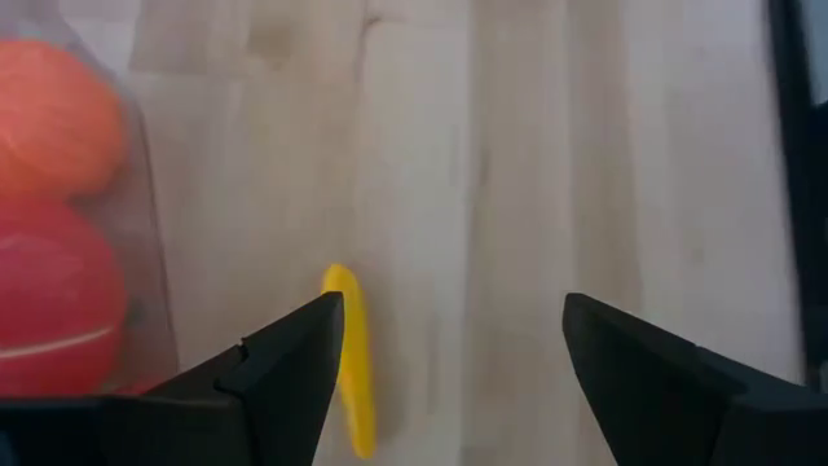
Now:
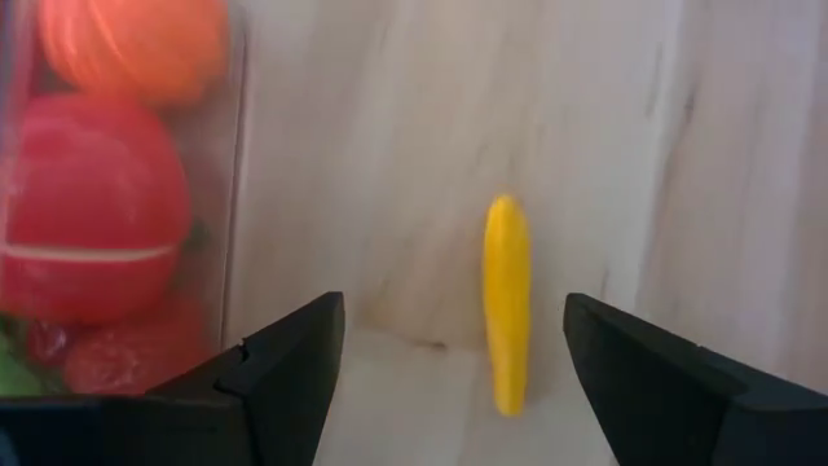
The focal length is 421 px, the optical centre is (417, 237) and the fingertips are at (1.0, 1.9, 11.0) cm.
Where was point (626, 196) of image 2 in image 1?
[441, 255]
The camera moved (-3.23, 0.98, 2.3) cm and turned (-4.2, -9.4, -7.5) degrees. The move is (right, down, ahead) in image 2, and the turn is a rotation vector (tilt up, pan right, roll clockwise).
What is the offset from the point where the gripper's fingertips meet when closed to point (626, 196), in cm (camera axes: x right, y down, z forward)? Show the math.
Same point in image 1: (441, 255)
Lens distortion: small
With the camera's turn undone = (441, 255) rotated by (4.2, 9.4, 7.5) degrees = (511, 232)
Shift in x = 511 - 626 = -115 px
Pixels from centre = 511 - 417 = 94 px
Depth = (focal length × move right - pixels from centre × move ahead) / shift = (421 × (-3.23) - 94 × 2.3) / (-115) = (-1359.83 - 216.2) / (-115) = -1576.03 / (-115) = 13.7 cm
Right of the camera = (x - centre x) × depth / focal length = (626 - 417) × 13.7 / 421 = 6.8 cm
Down from the camera = (y - centre y) × depth / focal length = (196 - 237) × 13.7 / 421 = -1.3 cm
From the fingertips = (right, down, depth) - fingertips = (6.8, -1.3, 13.7) - (1.0, 1.9, 11.0) = (5.8, -3.2, 2.7) cm
Between the fingers? no
